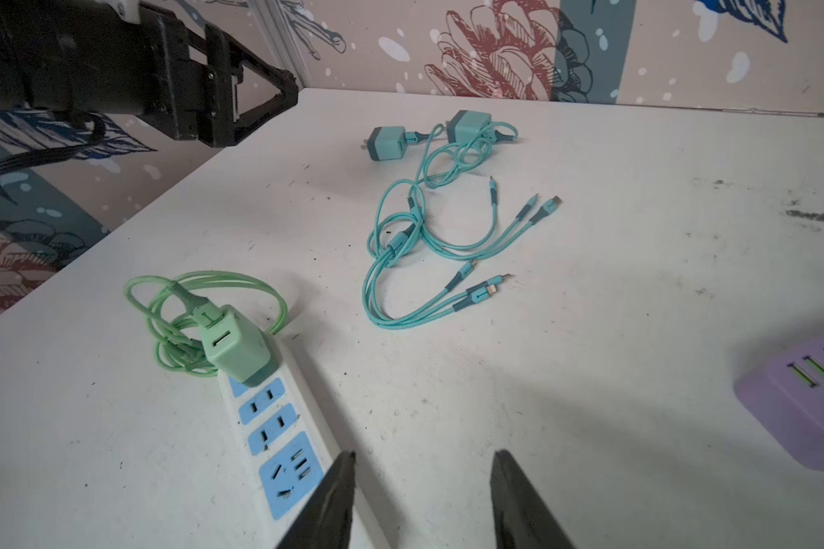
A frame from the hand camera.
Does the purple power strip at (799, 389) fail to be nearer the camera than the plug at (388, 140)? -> no
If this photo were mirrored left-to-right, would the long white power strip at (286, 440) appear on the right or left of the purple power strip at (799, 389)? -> right
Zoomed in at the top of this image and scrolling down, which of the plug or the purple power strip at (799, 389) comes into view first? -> the plug
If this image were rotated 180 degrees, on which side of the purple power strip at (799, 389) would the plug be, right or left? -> right
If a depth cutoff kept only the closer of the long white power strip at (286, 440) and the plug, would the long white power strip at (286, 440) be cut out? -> no
